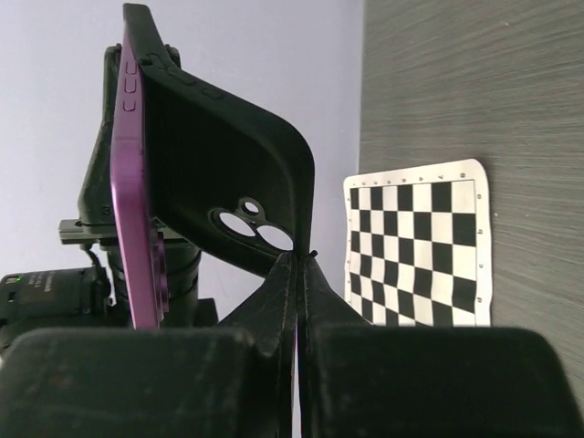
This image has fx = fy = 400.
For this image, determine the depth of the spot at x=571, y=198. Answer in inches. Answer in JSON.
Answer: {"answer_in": 12.7}
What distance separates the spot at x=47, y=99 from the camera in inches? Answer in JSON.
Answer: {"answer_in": 22.4}
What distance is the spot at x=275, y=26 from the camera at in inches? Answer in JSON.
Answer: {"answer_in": 26.1}
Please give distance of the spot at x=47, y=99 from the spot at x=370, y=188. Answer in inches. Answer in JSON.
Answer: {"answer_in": 19.4}
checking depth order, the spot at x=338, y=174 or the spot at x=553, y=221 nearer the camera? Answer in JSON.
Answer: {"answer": "spot at x=553, y=221"}
